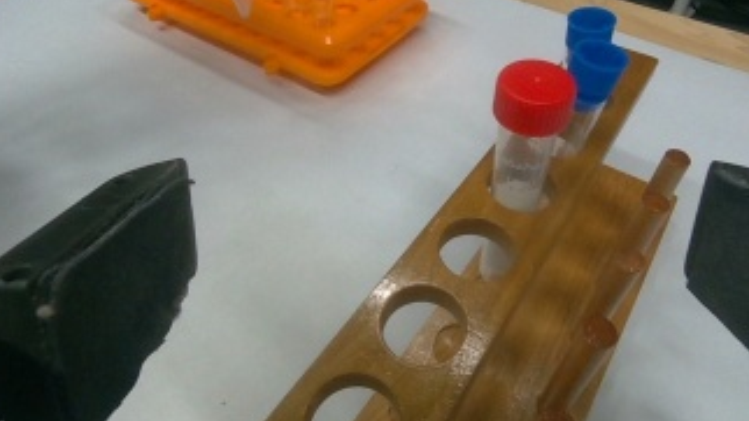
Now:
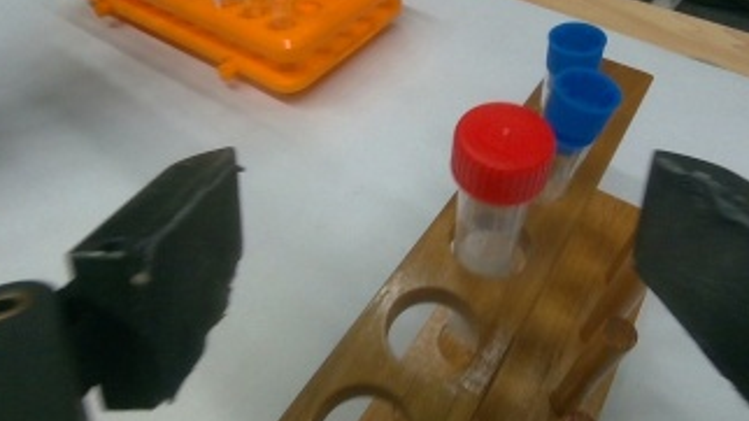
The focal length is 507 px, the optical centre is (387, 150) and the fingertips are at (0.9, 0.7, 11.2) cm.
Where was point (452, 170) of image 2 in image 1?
[494, 112]
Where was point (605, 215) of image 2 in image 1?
[618, 188]
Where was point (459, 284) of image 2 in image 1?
[496, 216]
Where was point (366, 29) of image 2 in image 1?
[396, 30]
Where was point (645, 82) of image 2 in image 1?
[651, 63]
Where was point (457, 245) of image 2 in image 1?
[493, 186]
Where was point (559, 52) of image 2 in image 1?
[576, 30]
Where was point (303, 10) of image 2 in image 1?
[340, 12]
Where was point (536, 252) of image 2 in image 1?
[557, 195]
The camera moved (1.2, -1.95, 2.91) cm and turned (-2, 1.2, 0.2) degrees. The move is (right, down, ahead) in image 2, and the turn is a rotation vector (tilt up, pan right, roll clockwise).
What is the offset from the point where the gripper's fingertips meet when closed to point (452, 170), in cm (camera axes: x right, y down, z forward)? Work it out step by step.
In image 1: (494, 112)
Lens distortion: small
With the camera's turn undone = (494, 112) rotated by (2, -1.2, -0.2) degrees = (483, 94)
Parallax in y = 94 − 170 = -76 px
Pixels from centre = 94 − 150 = -56 px
Depth = (focal length × move down − pixels from centre × move ahead) ÷ parallax = (507 × (-1.95) − (-56) × 2.91) ÷ (-76) = (-988.65 − (-162.96)) ÷ (-76) = -825.69 ÷ (-76) = 10.9 cm
Right of the camera = (x − centre x) × depth ÷ focal length = (452 − 387) × 10.9 ÷ 507 = 1.4 cm
Down from the camera = (y − centre y) × depth ÷ focal length = (170 − 150) × 10.9 ÷ 507 = 0.4 cm
From the fingertips = (right, down, depth) − fingertips = (1.4, 0.4, 10.9) − (0.9, 0.7, 11.2) = (0.5, -0.3, -0.3) cm
Would closing now pinch that exact spot? yes
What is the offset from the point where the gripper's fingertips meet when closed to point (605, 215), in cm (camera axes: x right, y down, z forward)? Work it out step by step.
In image 1: (618, 188)
Lens distortion: small
With the camera's turn undone = (618, 188) rotated by (2, -1.2, -0.2) degrees = (605, 169)
Parallax in y = 169 − 215 = -46 px
Pixels from centre = 169 − 150 = 19 px
Depth = (focal length × move down − pixels from centre × move ahead) ÷ parallax = (507 × (-1.95) − 19 × 2.91) ÷ (-46) = (-988.65 − 55.29) ÷ (-46) = -1043.94 ÷ (-46) = 22.7 cm
Right of the camera = (x − centre x) × depth ÷ focal length = (605 − 387) × 22.7 ÷ 507 = 9.8 cm
Down from the camera = (y − centre y) × depth ÷ focal length = (215 − 150) × 22.7 ÷ 507 = 2.9 cm
From the fingertips = (right, down, depth) − fingertips = (9.8, 2.9, 22.7) − (0.9, 0.7, 11.2) = (8.9, 2.2, 11.5) cm
Would closing now pinch that exact spot? no
